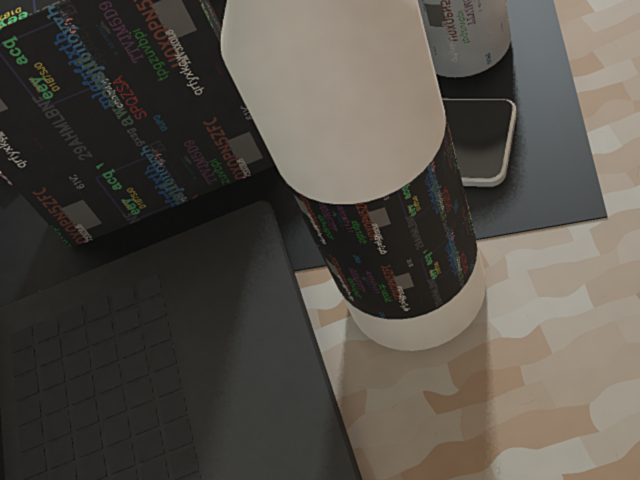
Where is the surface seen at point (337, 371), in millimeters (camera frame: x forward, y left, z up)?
(568, -11, -81)

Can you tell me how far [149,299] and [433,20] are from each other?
0.27 m

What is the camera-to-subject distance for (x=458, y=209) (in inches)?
19.15

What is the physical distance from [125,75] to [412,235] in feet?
0.74

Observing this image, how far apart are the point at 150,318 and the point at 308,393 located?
0.13 metres

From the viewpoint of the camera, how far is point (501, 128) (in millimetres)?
626

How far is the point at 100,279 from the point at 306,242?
147mm

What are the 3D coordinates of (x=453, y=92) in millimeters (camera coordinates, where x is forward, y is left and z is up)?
(666, -96, 107)

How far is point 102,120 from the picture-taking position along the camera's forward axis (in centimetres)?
59.8

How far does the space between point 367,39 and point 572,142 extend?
0.939ft

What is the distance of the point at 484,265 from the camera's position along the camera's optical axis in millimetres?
581

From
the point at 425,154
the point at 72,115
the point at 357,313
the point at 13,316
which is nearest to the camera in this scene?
the point at 425,154

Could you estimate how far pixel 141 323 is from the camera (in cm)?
61.3

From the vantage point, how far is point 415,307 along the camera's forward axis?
20.40 inches

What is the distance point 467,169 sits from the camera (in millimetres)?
614

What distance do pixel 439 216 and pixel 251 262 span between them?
0.602ft

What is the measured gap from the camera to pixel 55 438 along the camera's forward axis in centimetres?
58.0

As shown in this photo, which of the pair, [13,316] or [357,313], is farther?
[13,316]

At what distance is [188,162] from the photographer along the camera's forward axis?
64.7 cm

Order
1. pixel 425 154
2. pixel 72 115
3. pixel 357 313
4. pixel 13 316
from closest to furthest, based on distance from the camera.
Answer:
pixel 425 154 → pixel 357 313 → pixel 72 115 → pixel 13 316

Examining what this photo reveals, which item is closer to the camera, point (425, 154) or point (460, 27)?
point (425, 154)

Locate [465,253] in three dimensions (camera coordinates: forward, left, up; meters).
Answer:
(0.514, -0.081, -0.008)

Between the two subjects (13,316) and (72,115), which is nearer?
(72,115)
